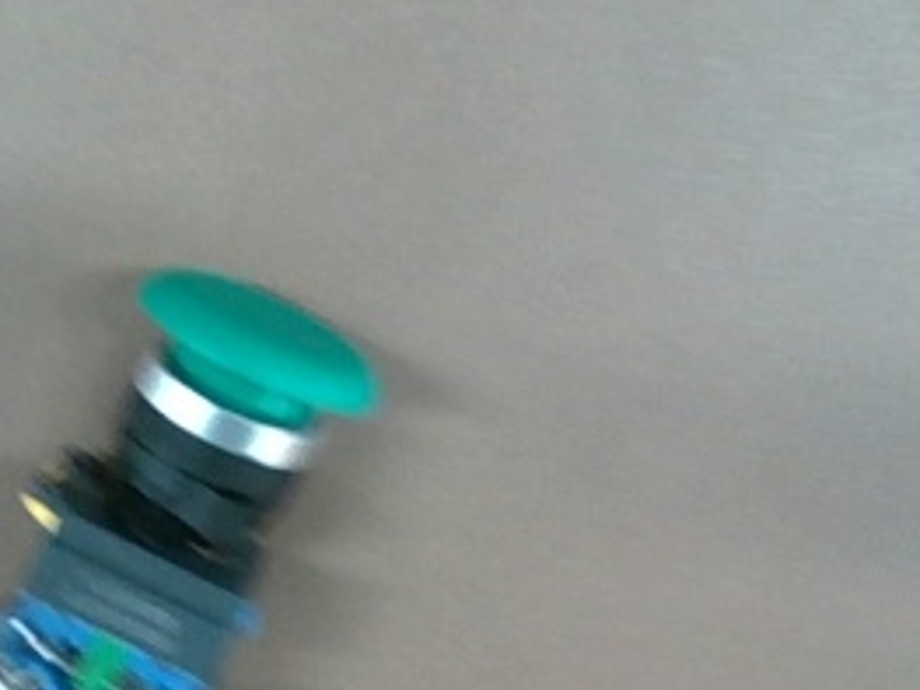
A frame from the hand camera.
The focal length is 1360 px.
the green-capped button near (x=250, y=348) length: 0.037 m
